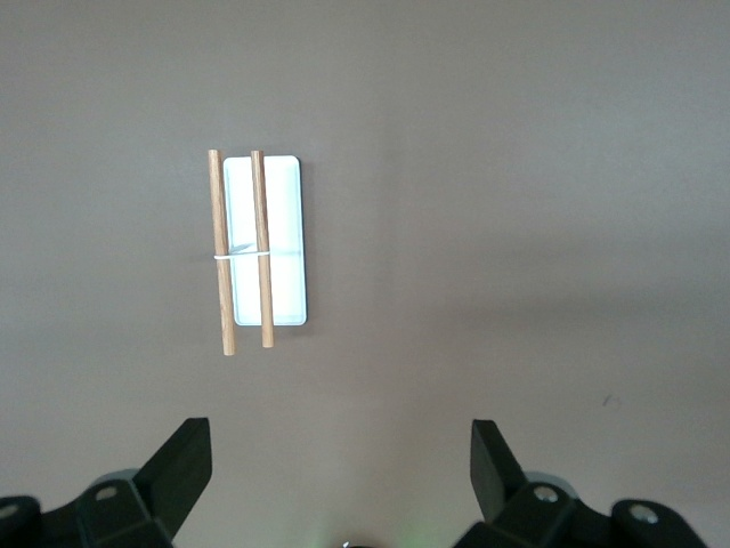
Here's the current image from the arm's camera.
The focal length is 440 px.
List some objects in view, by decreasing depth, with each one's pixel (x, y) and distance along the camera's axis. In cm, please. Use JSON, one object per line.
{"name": "white rectangular tray", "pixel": [283, 184], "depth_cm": 61.3}
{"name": "wooden stick", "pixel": [257, 156], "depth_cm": 51.5}
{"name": "wooden stick", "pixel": [216, 172], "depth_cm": 51.3}

